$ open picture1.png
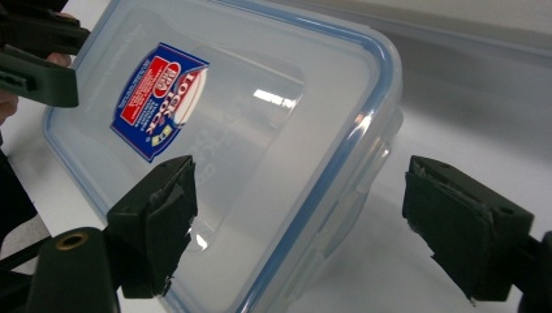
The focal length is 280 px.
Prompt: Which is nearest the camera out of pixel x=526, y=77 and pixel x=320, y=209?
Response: pixel x=320, y=209

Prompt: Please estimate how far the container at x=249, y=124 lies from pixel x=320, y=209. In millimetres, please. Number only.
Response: 42

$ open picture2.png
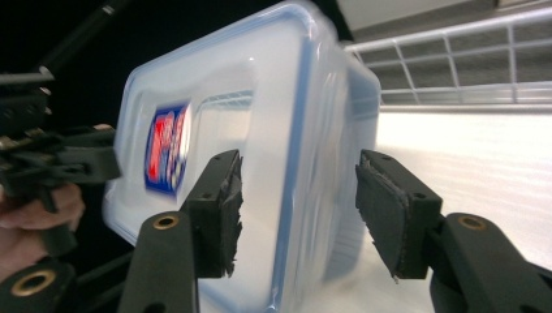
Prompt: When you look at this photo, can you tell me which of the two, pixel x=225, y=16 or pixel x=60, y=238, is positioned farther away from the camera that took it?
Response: pixel x=225, y=16

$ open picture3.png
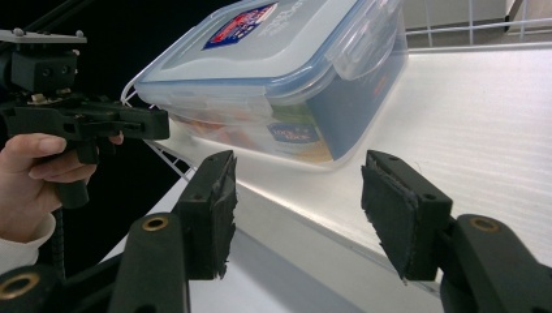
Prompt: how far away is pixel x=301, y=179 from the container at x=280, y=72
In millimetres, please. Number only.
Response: 70

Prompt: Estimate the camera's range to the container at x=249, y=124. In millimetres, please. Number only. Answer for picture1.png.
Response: 109

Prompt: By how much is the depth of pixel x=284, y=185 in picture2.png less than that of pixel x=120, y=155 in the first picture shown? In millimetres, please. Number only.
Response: 46

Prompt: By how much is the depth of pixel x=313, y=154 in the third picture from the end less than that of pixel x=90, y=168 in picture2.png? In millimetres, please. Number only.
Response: 109

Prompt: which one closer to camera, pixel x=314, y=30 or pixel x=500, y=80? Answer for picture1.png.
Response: pixel x=314, y=30

